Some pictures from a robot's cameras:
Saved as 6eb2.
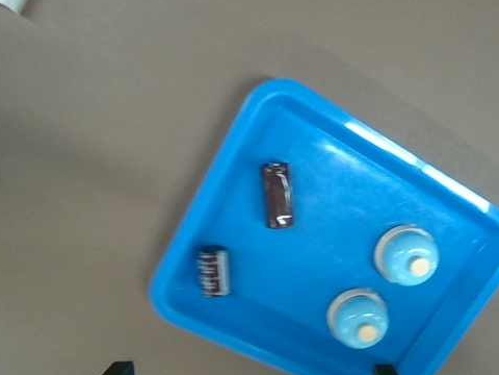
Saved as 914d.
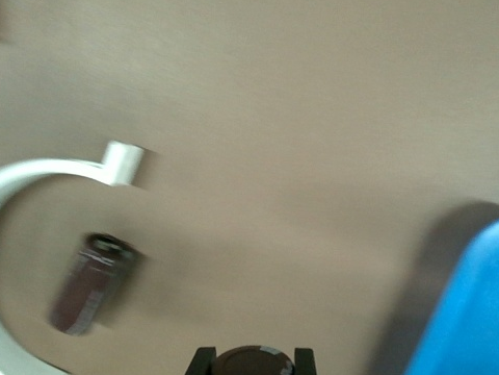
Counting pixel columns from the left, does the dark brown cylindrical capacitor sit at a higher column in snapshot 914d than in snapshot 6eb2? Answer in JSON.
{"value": "no"}
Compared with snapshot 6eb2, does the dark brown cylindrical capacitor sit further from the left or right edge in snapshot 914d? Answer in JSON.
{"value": "right"}
